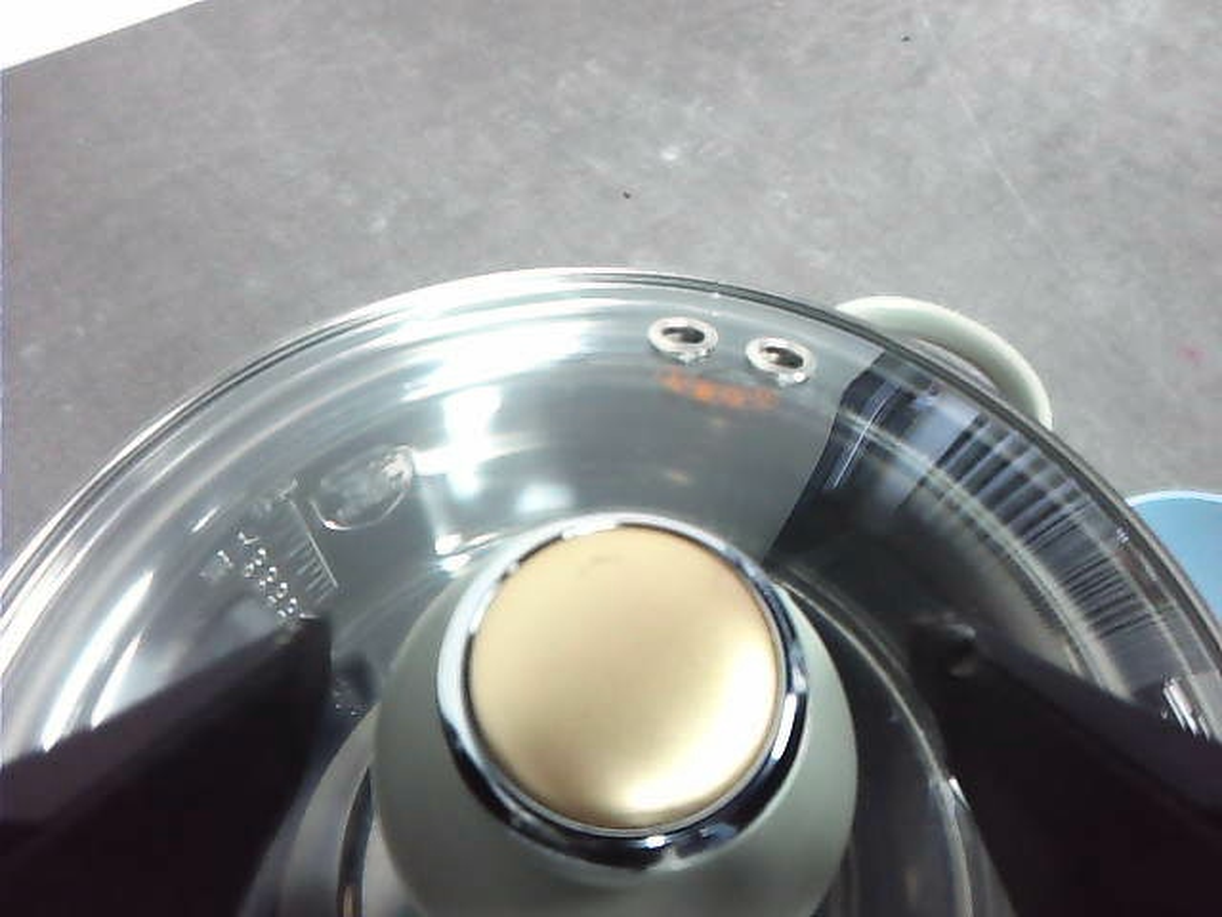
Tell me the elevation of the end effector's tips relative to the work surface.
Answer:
6.9 in
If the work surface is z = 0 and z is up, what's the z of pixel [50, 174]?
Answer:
0.0 in
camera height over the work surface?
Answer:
11.8 in
